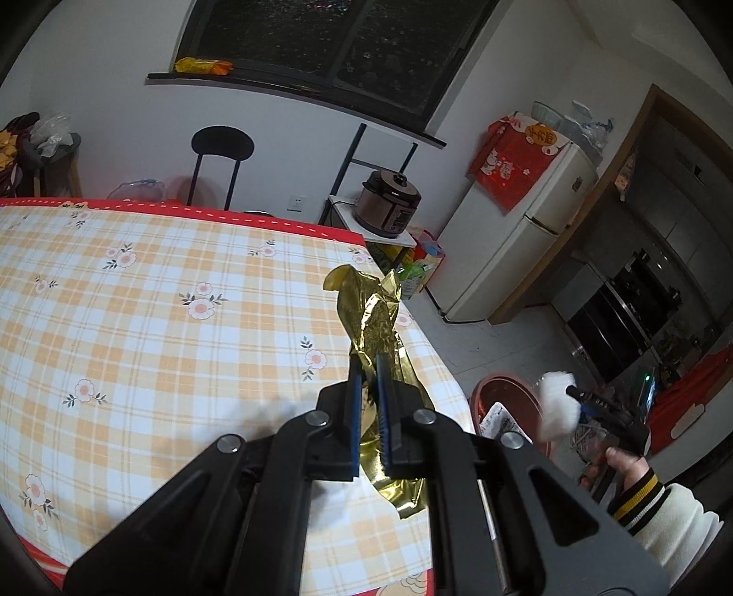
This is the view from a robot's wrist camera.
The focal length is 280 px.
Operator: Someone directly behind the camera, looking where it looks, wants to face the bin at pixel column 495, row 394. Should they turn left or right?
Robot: right
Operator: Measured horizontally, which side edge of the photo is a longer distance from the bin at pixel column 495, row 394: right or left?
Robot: left
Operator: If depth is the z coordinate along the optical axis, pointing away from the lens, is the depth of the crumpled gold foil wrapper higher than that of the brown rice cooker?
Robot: no
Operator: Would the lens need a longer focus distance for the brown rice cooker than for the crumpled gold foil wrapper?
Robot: yes
